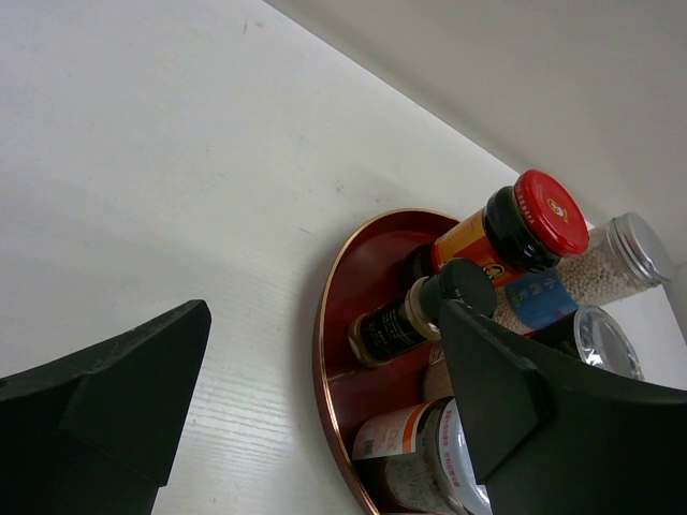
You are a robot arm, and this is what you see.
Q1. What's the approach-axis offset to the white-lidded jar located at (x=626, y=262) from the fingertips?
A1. 10.8 cm

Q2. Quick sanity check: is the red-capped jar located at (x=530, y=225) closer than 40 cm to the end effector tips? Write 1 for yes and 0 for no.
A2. 1

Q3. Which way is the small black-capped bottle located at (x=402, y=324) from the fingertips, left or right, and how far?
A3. 4.7 cm right

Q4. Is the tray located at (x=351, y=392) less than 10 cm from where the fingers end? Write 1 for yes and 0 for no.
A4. 0

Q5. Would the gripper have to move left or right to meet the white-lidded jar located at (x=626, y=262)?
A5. right

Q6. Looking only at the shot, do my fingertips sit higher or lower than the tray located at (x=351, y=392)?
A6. higher

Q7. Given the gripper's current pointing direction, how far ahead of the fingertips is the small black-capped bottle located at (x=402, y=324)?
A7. 5.6 cm

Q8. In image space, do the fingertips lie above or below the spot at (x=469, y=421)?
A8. above

